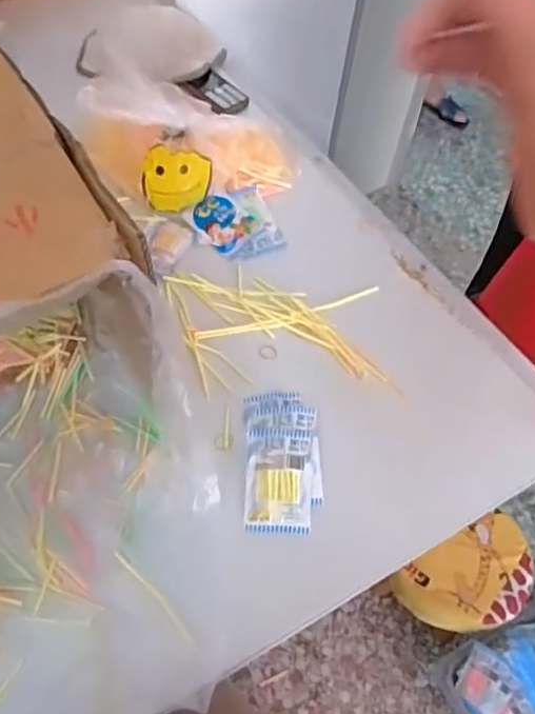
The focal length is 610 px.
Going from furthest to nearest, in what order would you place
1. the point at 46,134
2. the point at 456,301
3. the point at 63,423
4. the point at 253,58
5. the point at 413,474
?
the point at 253,58 > the point at 456,301 > the point at 413,474 > the point at 63,423 > the point at 46,134

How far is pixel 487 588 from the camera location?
1054 millimetres

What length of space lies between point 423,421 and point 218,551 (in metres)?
0.29

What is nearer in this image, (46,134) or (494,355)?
(46,134)

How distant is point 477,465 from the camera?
69.7 centimetres

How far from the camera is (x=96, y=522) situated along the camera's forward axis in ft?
1.83

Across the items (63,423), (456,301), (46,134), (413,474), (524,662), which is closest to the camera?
(46,134)

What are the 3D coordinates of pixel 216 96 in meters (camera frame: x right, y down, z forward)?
(-0.080, -0.397, 0.987)

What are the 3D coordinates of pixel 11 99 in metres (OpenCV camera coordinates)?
(-0.202, -0.199, 0.495)

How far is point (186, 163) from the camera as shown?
0.78m

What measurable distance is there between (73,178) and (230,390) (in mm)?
284

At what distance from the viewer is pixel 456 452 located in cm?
70.5

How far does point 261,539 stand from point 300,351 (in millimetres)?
234

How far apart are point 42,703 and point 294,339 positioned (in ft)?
1.48

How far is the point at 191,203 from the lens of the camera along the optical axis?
810 mm

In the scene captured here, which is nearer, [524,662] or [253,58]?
[524,662]

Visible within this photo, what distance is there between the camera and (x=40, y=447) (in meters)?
0.61

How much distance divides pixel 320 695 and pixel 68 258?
3.168 ft

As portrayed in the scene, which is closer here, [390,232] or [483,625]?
[390,232]

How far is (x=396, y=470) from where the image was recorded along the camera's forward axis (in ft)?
2.28

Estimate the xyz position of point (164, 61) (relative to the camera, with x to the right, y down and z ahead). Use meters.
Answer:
(-0.161, -0.454, 0.999)

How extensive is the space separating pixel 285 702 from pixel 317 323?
0.74 m

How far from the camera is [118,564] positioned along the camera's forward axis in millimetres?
537
